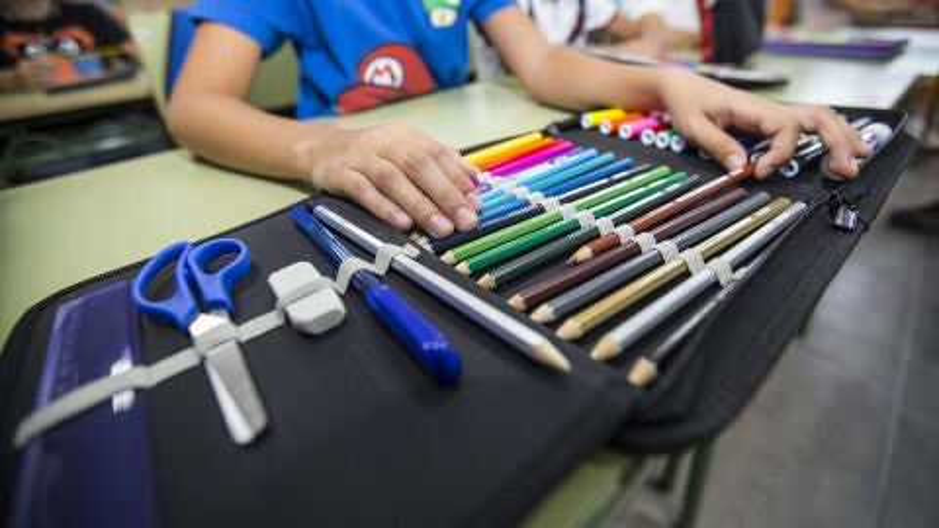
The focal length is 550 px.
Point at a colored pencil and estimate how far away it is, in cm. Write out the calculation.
Pixel: (456, 298)
Edge pixels: (313, 208), (570, 368)
Size in pixels = sqrt((570 - 313)^2 + (368 - 208)^2) = 303 px
True size: about 14.7 cm
Depth = focal length * true size / size in pixels = 550 * 14.7 / 303 = 26.7 cm
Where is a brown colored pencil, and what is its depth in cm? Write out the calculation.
Pixel: (619, 253)
Edge pixels: (511, 306), (746, 192)
Size in pixels = sqrt((746 - 511)^2 + (306 - 192)^2) = 261 px
True size: about 14.4 cm
Depth = focal length * true size / size in pixels = 550 * 14.4 / 261 = 30.3 cm
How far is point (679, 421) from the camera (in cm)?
22.9
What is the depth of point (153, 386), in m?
0.254
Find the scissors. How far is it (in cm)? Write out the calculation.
Pixel: (210, 323)
Edge pixels: (180, 243), (251, 440)
Size in pixels = sqrt((251 - 180)^2 + (440 - 243)^2) = 209 px
True size: about 10.6 cm
Depth = focal length * true size / size in pixels = 550 * 10.6 / 209 = 27.9 cm
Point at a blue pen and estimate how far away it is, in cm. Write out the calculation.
Pixel: (388, 308)
Edge pixels: (294, 206), (458, 378)
Size in pixels = sqrt((458 - 294)^2 + (378 - 206)^2) = 238 px
True size: about 11.2 cm
Depth = focal length * true size / size in pixels = 550 * 11.2 / 238 = 25.9 cm
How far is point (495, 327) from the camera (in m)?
0.261
